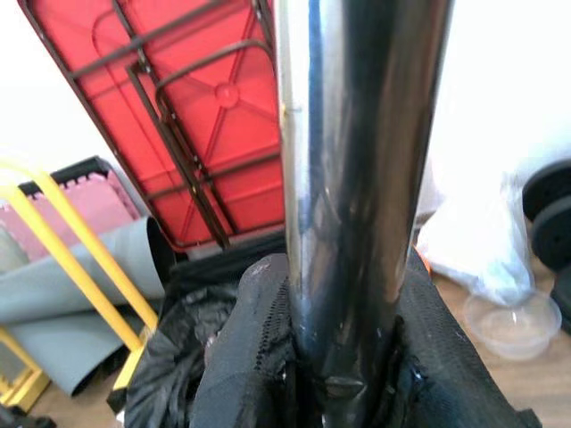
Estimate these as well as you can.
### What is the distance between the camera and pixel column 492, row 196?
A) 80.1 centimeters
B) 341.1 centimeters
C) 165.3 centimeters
A)

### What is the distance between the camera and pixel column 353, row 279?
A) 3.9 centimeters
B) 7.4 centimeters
B)

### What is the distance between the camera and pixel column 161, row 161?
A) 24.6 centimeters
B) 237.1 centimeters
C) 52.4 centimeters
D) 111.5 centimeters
D)

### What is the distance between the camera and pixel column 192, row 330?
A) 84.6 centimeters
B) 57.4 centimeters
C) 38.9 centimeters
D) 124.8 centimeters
A)

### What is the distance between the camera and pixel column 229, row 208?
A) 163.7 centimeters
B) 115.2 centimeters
B)

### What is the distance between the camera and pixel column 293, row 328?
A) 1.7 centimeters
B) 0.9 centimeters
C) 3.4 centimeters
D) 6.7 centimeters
D)

